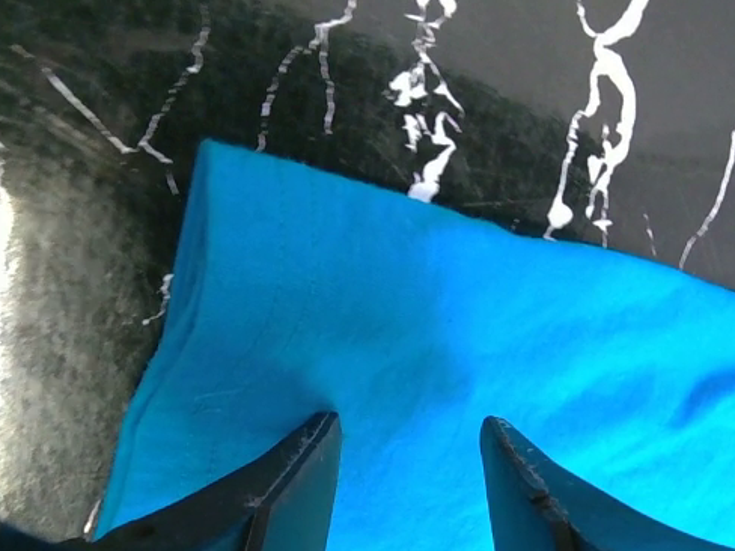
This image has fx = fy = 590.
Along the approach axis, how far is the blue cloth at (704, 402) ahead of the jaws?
36 millimetres
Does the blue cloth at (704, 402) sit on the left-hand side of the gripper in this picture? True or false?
false
